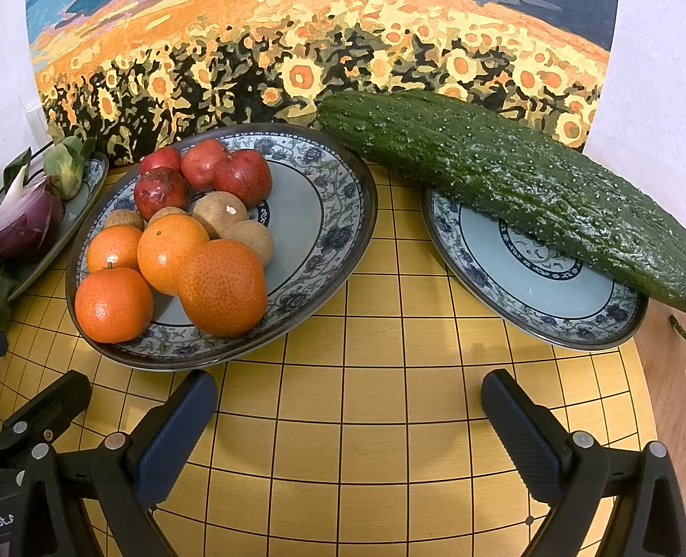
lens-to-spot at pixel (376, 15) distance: 17.6 cm.
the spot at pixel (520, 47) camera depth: 18.6 cm.
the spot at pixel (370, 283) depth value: 15.5 cm.
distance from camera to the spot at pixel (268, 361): 13.0 cm.
